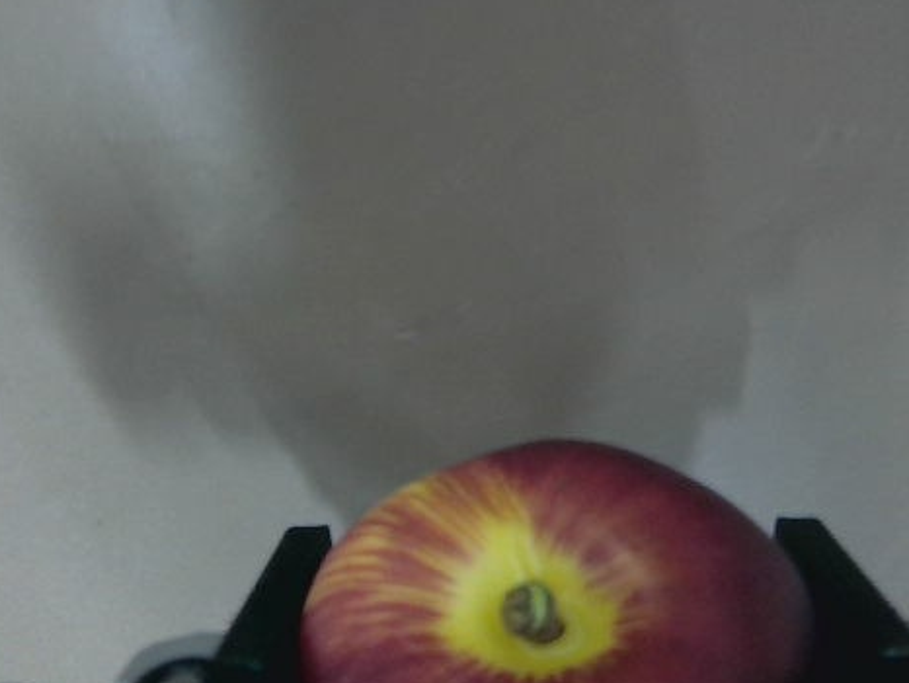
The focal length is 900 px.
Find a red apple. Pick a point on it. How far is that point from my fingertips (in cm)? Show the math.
Where the fingertips would meet: at (547, 554), depth ≈ 16.0 cm
Red apple: at (543, 566), depth ≈ 12.1 cm
Ahead = object depth - fingertip depth = 12.1 - 16.0 = -3.9 cm
Right of the fingertips ≈ -0.4 cm
Down from the fingertips ≈ -1.2 cm
Straight-line distance = sqrt(ahead^2 + right^2 + down^2) = sqrt((-3.9)^2 + (-0.4)^2 + (-1.2)^2) = 4.1 cm
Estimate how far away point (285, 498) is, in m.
0.189
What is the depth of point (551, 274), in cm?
17.4
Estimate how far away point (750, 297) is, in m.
0.179
